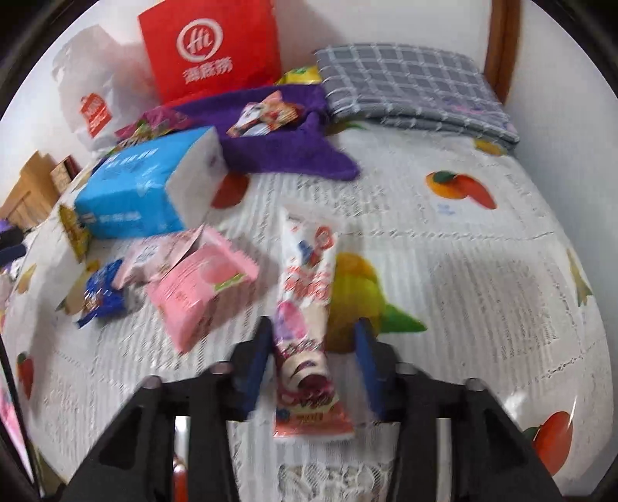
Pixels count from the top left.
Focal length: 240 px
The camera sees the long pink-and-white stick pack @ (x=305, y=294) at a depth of 10.8 cm.
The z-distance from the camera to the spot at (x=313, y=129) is 19.3 cm.
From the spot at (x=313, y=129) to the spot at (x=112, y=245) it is 23.0 cm.
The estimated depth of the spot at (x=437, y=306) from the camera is 13.0 cm.
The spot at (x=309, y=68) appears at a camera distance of 31.3 cm.
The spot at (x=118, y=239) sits 17.9 cm from the camera.
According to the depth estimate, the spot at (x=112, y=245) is 17.6 cm from the camera.
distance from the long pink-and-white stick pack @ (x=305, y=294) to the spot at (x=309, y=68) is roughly 40.9 cm
